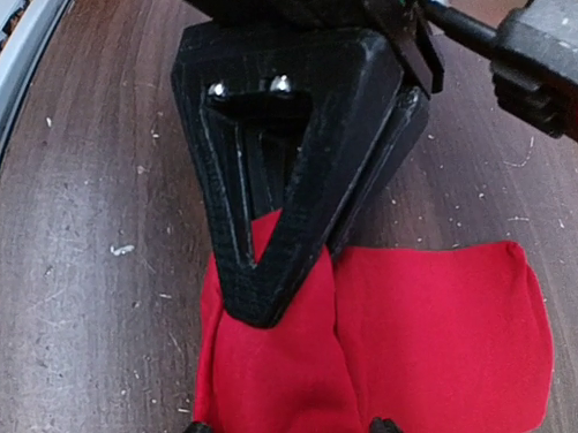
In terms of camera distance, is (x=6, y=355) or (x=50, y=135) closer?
(x=6, y=355)

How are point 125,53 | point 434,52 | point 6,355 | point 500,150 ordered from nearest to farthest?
1. point 6,355
2. point 434,52
3. point 125,53
4. point 500,150

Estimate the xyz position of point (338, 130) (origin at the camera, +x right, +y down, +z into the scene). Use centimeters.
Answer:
(1.1, -1.9, 8.5)

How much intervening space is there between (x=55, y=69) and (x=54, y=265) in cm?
9.3

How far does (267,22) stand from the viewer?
0.093 m

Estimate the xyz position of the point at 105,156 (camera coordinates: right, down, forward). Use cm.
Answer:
(-6.8, -2.3, 13.5)

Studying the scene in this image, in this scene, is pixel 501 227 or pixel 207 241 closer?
pixel 207 241

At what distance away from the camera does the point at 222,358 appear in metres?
0.100

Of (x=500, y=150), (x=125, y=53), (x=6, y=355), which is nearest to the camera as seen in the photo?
(x=6, y=355)

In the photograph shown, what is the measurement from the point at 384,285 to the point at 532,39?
0.318ft

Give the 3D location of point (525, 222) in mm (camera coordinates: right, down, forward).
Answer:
(128, 3, 187)

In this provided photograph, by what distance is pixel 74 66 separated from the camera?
14.9 cm

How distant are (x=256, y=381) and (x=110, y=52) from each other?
0.506ft

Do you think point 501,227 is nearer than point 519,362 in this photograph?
No

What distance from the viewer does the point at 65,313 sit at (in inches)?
4.19

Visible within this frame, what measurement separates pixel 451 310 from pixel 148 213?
118 mm

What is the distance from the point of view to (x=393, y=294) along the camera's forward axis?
0.137 metres

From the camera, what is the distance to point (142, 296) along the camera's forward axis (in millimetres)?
117

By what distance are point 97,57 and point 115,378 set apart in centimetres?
13.7

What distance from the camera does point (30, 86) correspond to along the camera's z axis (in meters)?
0.139

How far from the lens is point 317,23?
8.0cm

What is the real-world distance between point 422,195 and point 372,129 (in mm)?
90

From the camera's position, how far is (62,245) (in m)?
0.116
